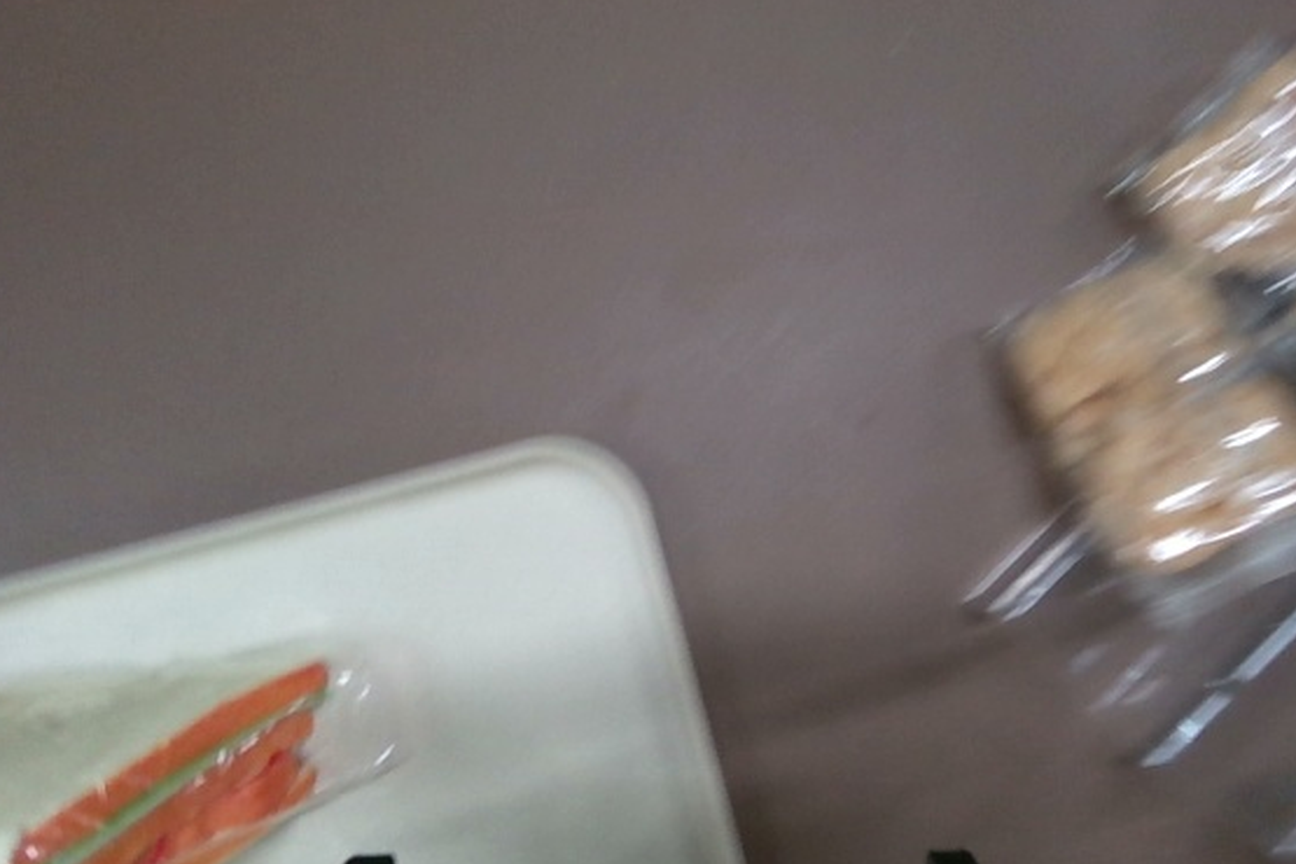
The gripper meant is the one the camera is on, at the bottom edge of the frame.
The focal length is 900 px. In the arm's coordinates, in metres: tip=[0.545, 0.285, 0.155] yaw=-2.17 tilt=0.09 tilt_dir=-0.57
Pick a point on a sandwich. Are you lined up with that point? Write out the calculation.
Sandwich: at (117, 785)
Where the gripper would land: (705, 685)
Gap right in the picture ≈ -0.157 m
Gap up in the picture ≈ -0.009 m
Picture right, in the arm's axes = (cos(yaw), sin(yaw)) = (cos(-2.17), sin(-2.17)) = (-0.564, -0.826)
Picture up, in the arm's axes = (-sin(yaw), cos(yaw)) = (0.826, -0.564)
Move = gap right × picture right + gap up × picture up = -0.157 × (-0.564, -0.826) + (-0.009) × (0.826, -0.564) = (0.081, 0.135) m
Target = tip + move = (0.545, 0.285) + (0.081, 0.135) = (0.626, 0.420) m
Distance to move = √(0.081² + 0.135²) = 0.157 m
Lined up (within 0.02 m)? 0.157 ≥ 0.02, so no
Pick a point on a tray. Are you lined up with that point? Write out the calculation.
Tray: at (500, 580)
Where the gripper would land: (705, 685)
Gap right in the picture ≈ -0.071 m
Gap up in the picture ≈ 0.040 m
Picture right, in the arm's axes = (cos(yaw), sin(yaw)) = (cos(-2.17), sin(-2.17)) = (-0.564, -0.826)
Picture up, in the arm's axes = (-sin(yaw), cos(yaw)) = (0.826, -0.564)
Move = gap right × picture right + gap up × picture up = -0.071 × (-0.564, -0.826) + 0.040 × (0.826, -0.564) = (0.073, 0.036) m
Target = tip + move = (0.545, 0.285) + (0.073, 0.036) = (0.618, 0.321) m
Distance to move = √(0.073² + 0.036²) = 0.081 m
Lined up (within 0.02 m)? 0.081 ≥ 0.02, so no
